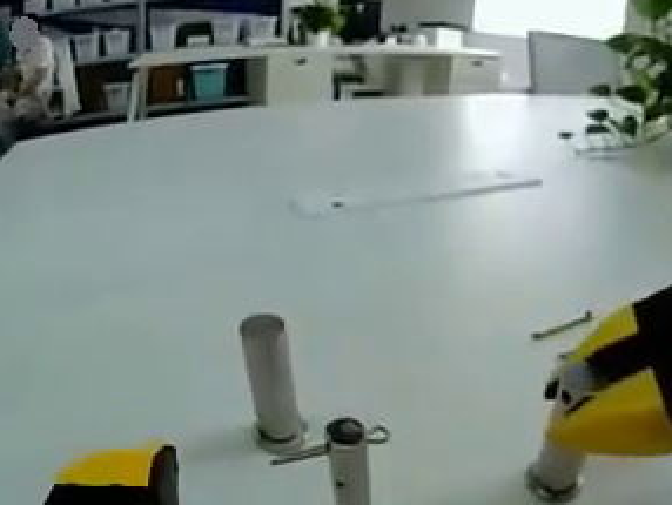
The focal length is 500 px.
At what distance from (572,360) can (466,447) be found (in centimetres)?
7.0

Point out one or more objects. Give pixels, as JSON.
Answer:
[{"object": "cotter pin", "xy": [377, 431]}]

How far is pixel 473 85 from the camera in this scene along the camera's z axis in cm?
323.1

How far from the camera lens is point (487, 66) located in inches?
126.37

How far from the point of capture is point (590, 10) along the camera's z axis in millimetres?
2990

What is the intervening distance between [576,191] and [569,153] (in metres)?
0.190

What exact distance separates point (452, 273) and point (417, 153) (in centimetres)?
34.5

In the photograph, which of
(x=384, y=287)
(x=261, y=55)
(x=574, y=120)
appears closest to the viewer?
(x=384, y=287)

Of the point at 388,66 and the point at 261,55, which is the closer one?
the point at 261,55

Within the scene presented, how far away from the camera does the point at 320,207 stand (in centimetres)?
48.9

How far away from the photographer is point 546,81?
4.997 ft

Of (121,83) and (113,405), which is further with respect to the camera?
(121,83)

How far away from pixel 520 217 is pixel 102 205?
17.51 inches

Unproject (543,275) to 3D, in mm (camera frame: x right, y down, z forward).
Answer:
(158, 19, 357)

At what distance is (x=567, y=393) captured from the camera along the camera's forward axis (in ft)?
0.541

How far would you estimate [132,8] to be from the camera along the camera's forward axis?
4461 millimetres

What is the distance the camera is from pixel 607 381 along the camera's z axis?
0.545 ft

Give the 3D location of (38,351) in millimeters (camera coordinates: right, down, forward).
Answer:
(-198, 64, 281)
